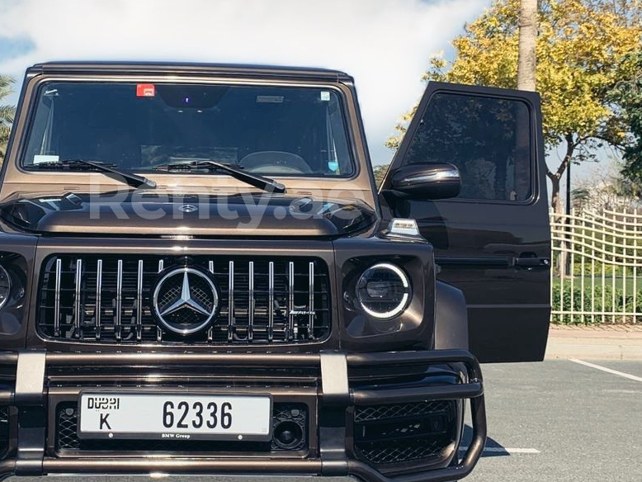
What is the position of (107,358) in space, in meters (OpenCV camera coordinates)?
(-0.70, 0.39, 3.57)

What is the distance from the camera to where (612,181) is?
7039 cm

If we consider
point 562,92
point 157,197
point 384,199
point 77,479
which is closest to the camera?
point 77,479

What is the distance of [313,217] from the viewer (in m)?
3.94

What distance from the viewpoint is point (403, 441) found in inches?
149

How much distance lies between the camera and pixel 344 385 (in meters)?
3.59

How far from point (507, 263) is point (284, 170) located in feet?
4.38

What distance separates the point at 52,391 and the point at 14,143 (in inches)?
61.7

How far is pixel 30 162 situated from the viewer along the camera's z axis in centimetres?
466

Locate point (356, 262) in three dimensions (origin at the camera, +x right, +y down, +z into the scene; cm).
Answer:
(12, 7, 379)

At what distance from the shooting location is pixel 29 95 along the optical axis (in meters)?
4.84

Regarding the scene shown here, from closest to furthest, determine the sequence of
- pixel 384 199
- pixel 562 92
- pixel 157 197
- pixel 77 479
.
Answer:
pixel 77 479 < pixel 157 197 < pixel 384 199 < pixel 562 92

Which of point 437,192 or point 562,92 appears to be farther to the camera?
point 562,92

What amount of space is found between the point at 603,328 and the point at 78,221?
45.4ft

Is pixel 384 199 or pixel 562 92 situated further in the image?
pixel 562 92

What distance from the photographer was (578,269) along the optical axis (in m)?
17.2

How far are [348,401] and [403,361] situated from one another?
10.2 inches

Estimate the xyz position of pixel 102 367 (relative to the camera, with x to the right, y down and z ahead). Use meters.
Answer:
(-0.72, 0.42, 3.57)

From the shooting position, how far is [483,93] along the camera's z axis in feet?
18.5

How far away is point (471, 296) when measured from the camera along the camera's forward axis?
17.9 ft

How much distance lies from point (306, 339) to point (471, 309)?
188cm

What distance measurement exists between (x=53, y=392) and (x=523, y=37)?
17.5 meters
